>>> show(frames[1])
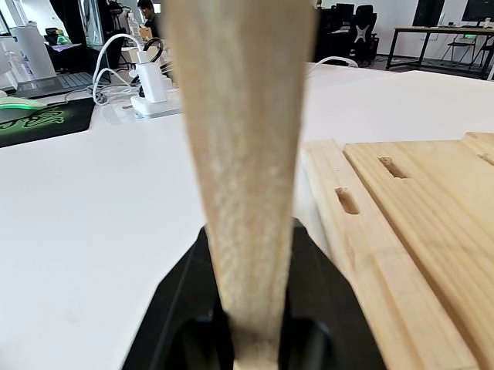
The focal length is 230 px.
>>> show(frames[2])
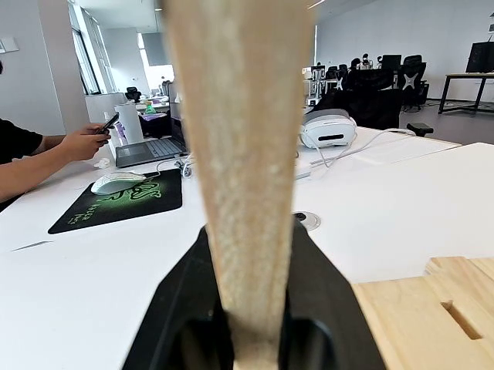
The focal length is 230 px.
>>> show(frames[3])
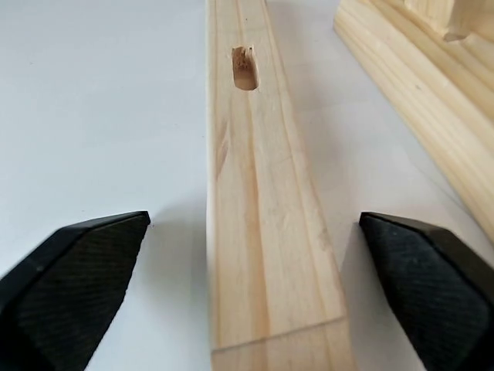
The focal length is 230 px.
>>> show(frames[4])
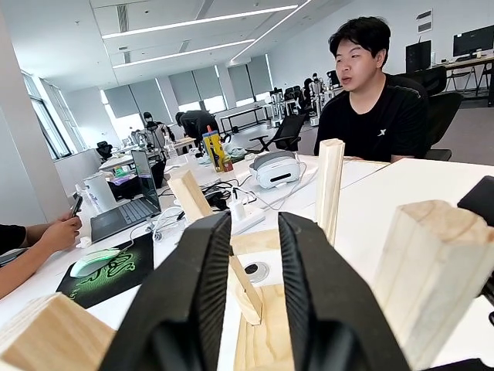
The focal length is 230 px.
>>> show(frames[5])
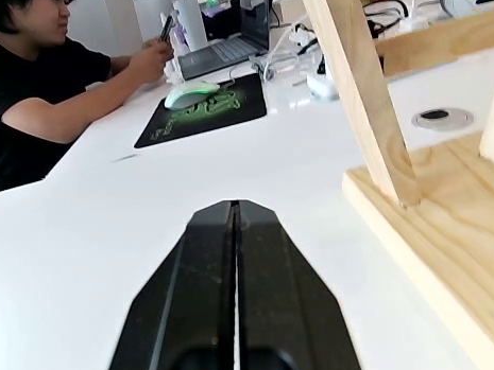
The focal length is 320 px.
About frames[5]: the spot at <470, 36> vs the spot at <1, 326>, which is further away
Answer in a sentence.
The spot at <1, 326> lies farther out.
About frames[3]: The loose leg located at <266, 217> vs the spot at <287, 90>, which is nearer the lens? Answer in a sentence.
That would be the loose leg located at <266, 217>.
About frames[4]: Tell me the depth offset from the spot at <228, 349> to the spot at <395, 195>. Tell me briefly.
by 246 millimeters
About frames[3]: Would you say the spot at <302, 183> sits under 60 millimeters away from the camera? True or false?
false
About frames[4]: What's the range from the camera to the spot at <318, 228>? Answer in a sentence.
Its depth is about 78 millimeters.
